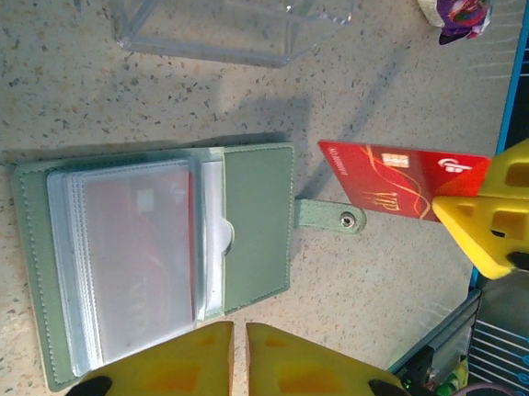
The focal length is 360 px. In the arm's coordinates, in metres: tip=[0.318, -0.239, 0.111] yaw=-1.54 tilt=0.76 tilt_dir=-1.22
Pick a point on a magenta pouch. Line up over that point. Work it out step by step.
Magenta pouch: pixel (465, 8)
Spot straight below the gripper: (106, 251)
Error right in the image ≈ 0.275 m
Error up in the image ≈ 0.137 m
Image right, in the arm's axes = (cos(yaw), sin(yaw)) = (cos(-1.54), sin(-1.54)) = (0.031, -1.000)
Image up, in the arm's axes = (-sin(yaw), cos(yaw)) = (1.000, 0.031)
Move = error right * image right + error up * image up = 0.275 * (0.031, -1.000) + 0.137 * (1.000, 0.031) = (0.146, -0.271) m
New position = tip + move = (0.318, -0.239) + (0.146, -0.271) = (0.464, -0.510) m
Distance to move = sqrt(0.146^2 + (-0.271)^2) = 0.308 m
Lined up before the move (within 0.02 m)? 0.308 >= 0.02, so no
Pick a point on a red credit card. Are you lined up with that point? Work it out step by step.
Red credit card: pixel (382, 181)
Spot straight below the gripper: (106, 251)
Error right in the image ≈ 0.093 m
Error up in the image ≈ 0.029 m
Image right, in the arm's axes = (cos(yaw), sin(yaw)) = (cos(-1.54), sin(-1.54)) = (0.031, -1.000)
Image up, in the arm's axes = (-sin(yaw), cos(yaw)) = (1.000, 0.031)
Move = error right * image right + error up * image up = 0.093 * (0.031, -1.000) + 0.029 * (1.000, 0.031) = (0.032, -0.092) m
New position = tip + move = (0.318, -0.239) + (0.032, -0.092) = (0.350, -0.331) m
Distance to move = sqrt(0.032^2 + (-0.092)^2) = 0.097 m
Lined up (within 0.02 m)? 0.097 >= 0.02, so no
